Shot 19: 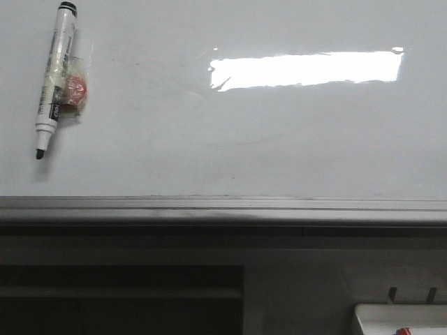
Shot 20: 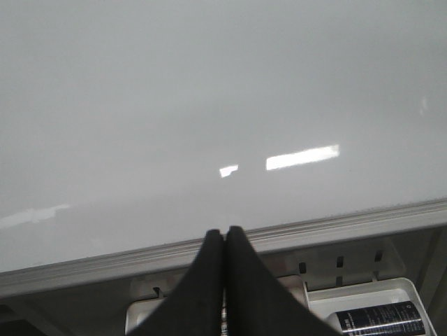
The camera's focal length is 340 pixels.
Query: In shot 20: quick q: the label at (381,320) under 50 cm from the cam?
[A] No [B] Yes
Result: [B] Yes
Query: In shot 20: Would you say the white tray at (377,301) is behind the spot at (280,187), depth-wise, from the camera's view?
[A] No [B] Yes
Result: [B] Yes
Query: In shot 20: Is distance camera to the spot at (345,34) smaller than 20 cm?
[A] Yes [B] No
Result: [B] No
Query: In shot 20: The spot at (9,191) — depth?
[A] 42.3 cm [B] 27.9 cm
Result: [B] 27.9 cm
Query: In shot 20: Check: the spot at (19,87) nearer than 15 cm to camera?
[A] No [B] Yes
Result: [A] No
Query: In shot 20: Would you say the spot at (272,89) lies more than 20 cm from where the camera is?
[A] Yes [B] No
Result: [A] Yes
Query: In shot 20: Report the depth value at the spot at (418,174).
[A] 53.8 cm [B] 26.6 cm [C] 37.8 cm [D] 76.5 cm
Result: [B] 26.6 cm
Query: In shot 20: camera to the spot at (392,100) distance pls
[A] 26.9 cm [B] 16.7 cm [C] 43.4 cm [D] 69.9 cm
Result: [A] 26.9 cm
